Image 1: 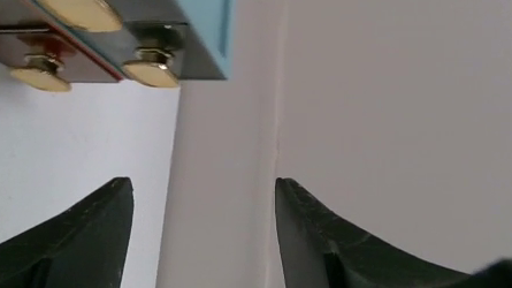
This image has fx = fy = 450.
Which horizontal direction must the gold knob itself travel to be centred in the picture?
Right
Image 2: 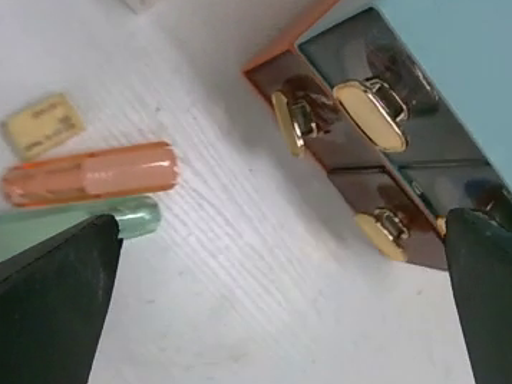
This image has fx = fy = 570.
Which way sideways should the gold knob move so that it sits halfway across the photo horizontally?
Left
